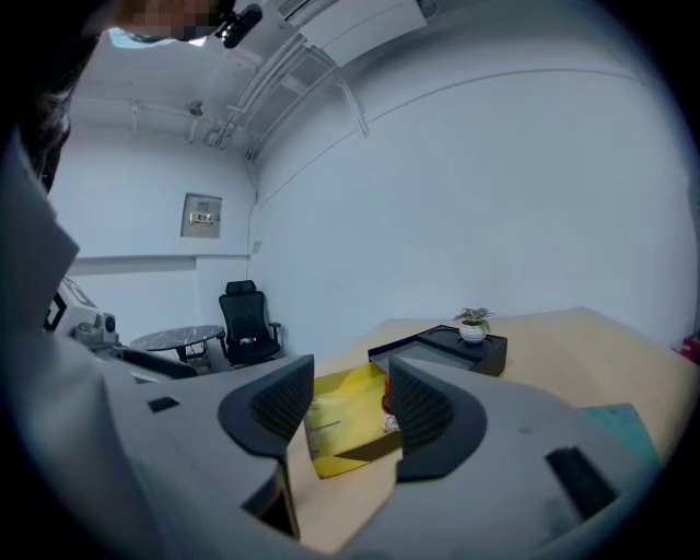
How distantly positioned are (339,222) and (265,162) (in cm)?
184.3

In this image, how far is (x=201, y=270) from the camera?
1.552 meters

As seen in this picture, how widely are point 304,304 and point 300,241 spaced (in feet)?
1.923

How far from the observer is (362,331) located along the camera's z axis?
1.102 m

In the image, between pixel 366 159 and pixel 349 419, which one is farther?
pixel 366 159

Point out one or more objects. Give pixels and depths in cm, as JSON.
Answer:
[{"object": "yellow box", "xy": [341, 426], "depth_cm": 23.0}, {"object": "bottle", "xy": [388, 423], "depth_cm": 18.2}]

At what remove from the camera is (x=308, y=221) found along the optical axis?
1374 millimetres

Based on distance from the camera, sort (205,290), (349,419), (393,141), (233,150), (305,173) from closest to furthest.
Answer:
1. (349,419)
2. (393,141)
3. (305,173)
4. (205,290)
5. (233,150)

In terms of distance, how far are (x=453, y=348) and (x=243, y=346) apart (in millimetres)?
1936

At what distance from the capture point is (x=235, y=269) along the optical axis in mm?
1849

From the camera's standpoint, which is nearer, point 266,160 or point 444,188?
point 444,188

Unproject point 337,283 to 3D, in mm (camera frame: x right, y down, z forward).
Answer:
(-95, 57, 1215)

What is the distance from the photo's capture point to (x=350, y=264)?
1131 millimetres

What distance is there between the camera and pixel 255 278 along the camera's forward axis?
2019mm

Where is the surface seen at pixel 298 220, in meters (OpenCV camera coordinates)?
(-0.491, -0.527, 1.469)

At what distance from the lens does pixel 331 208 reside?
3.962 ft

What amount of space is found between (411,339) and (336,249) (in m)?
0.903

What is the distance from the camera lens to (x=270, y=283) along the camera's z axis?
186.2 centimetres
